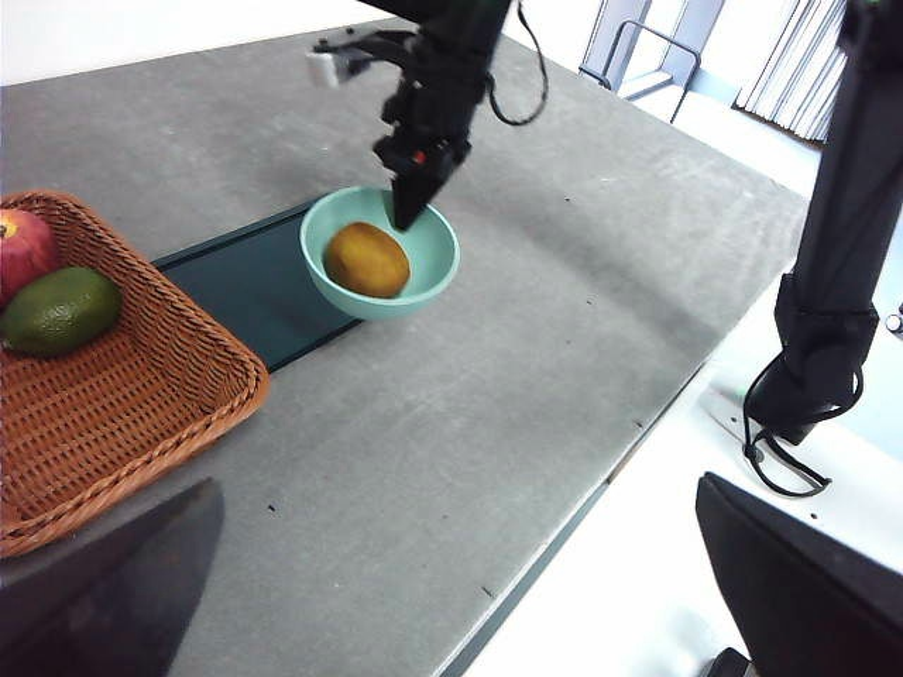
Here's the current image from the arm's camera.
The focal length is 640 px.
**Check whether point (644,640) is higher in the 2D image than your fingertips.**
no

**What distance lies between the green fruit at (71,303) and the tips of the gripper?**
440mm

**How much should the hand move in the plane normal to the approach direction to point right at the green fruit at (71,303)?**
left: 280mm and down: 66mm

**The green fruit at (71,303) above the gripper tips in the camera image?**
yes

